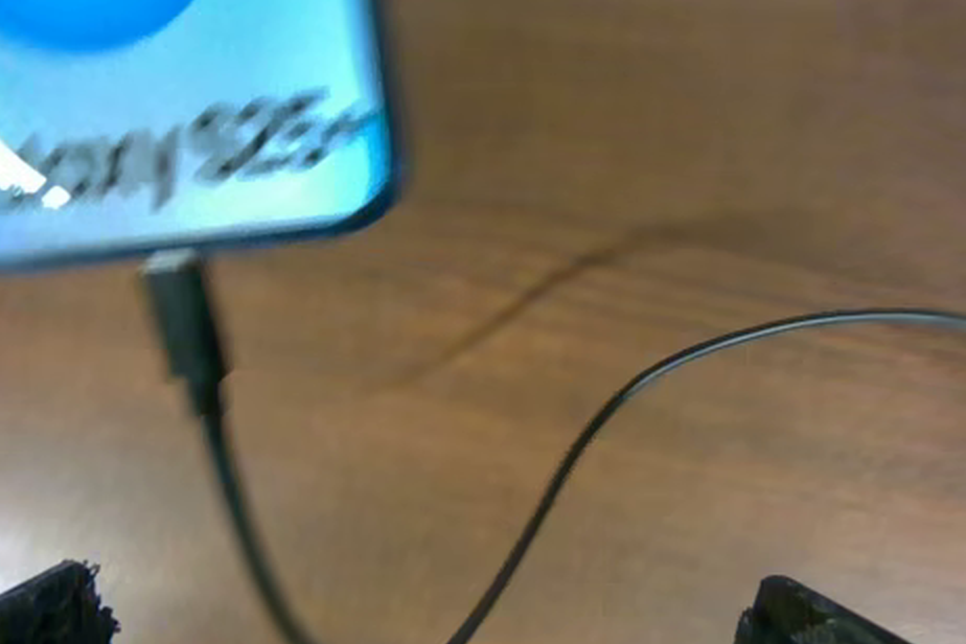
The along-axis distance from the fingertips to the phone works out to 0.024 m.
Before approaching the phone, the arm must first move 0.040 m left and 0.062 m up.
